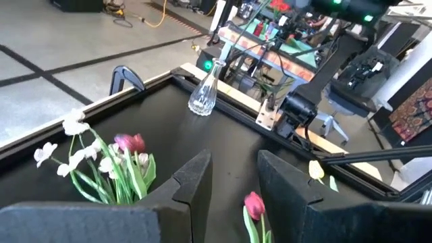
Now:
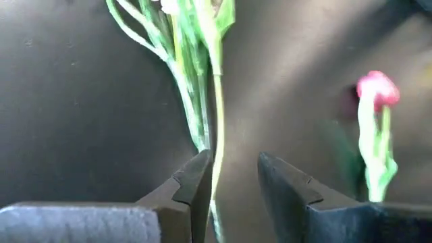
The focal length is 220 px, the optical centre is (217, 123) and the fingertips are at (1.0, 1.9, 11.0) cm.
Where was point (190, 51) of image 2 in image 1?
[127, 201]
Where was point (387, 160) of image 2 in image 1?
out of view
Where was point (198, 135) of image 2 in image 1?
out of view
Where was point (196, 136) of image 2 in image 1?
out of view
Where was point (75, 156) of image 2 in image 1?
out of view
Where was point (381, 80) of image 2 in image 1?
[254, 197]
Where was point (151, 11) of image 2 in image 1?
[101, 179]
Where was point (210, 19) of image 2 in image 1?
[140, 178]
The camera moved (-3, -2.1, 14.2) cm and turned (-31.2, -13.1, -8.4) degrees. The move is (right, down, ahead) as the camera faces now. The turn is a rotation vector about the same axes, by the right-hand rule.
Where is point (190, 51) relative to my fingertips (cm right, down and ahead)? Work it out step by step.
In image 1: (127, 201)
Lens distortion: small, but the shift is too small to rely on once the turn is undone
Depth ~ 19.1 cm
Right of the camera = (x - centre x) * depth / focal length = (190 - 217) * 19.1 / 220 = -2.3 cm
Down from the camera = (y - centre y) * depth / focal length = (51 - 123) * 19.1 / 220 = -6.3 cm
From the fingertips = (right, down, depth) - fingertips = (-2.3, -6.3, 19.1) - (1.0, 1.9, 11.0) = (-3.3, -8.2, 8.1) cm
Between the fingers? no
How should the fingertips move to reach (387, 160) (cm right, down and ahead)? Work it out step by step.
In image 1: out of view, so can't triangulate
Depth ~ 22.3 cm
Right of the camera ~ 17.6 cm
Down from the camera ~ 3.8 cm
From the fingertips = (right, down, depth) - fingertips = (17.6, 3.8, 22.3) - (1.0, 1.9, 11.0) = (16.6, 1.9, 11.3) cm
Between the fingers? no
